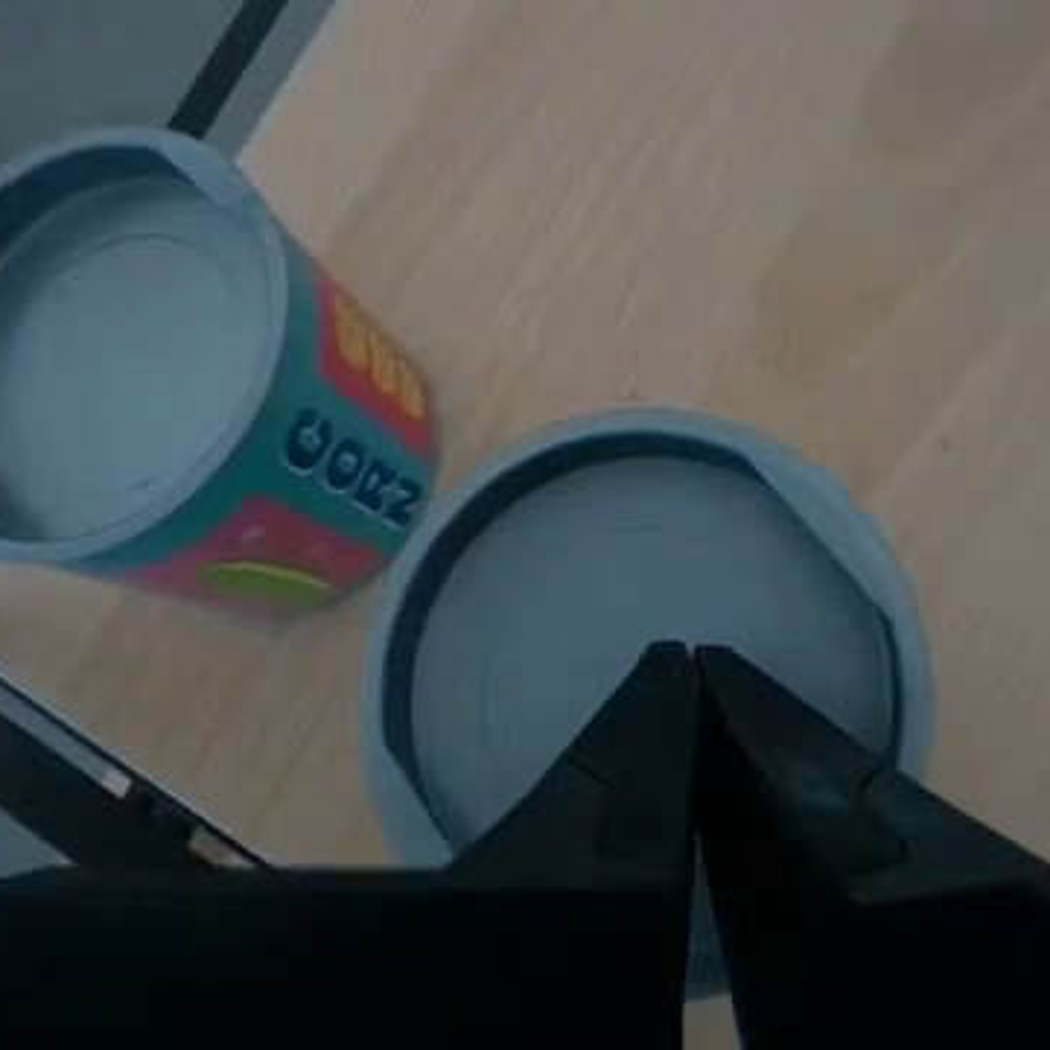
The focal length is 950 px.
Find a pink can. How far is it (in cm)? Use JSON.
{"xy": [150, 368], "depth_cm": 13.3}
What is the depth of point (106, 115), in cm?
153.5
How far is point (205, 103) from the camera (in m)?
1.51
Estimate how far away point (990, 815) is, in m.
0.15
